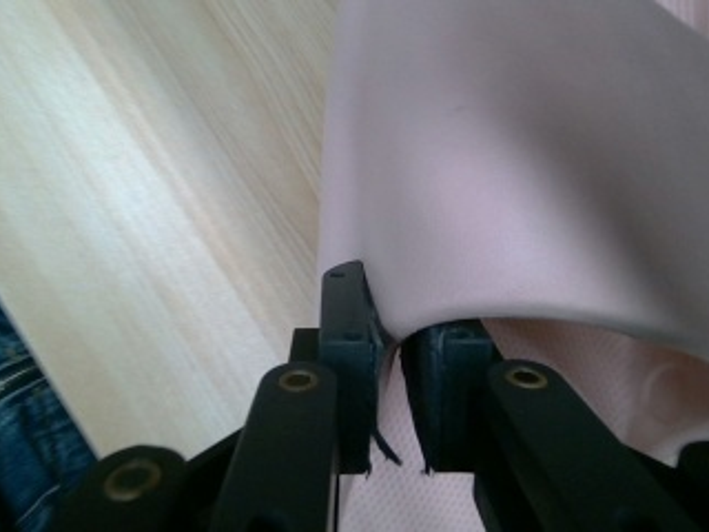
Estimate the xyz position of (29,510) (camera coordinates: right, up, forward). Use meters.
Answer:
(-0.141, -0.106, 0.204)

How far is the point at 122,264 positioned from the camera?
190 mm

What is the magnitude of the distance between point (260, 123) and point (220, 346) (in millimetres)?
90

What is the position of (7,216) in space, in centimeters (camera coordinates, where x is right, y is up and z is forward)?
(-14.2, 2.0, 19.2)

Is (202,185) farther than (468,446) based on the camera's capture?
Yes

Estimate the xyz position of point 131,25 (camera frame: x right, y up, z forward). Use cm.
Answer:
(-9.0, 9.8, 19.2)

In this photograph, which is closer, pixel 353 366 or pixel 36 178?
pixel 353 366

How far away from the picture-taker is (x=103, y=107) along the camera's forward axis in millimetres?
191

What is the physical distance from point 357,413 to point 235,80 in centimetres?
15.5

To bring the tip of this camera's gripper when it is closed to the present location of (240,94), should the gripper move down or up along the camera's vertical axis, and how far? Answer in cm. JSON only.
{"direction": "up", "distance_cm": 7.5}

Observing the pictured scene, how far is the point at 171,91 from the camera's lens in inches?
7.51

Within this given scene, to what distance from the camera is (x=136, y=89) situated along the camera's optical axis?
191 mm

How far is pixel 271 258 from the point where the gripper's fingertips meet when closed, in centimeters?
8.6

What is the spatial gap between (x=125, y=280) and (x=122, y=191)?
0.036 m

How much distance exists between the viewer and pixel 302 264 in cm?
18.9

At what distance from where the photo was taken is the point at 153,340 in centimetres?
18.9

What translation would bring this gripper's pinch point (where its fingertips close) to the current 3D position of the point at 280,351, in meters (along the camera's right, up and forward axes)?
(-0.035, -0.027, 0.076)

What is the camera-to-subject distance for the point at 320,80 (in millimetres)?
189

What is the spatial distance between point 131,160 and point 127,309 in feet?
0.195

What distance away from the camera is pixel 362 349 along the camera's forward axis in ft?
0.260

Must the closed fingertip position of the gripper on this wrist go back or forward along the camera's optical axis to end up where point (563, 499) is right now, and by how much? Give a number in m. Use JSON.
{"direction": "back", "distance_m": 0.060}

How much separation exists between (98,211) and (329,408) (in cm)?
16.4

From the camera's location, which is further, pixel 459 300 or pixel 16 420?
pixel 16 420

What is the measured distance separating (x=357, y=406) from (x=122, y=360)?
0.144m

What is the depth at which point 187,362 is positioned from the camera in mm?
189
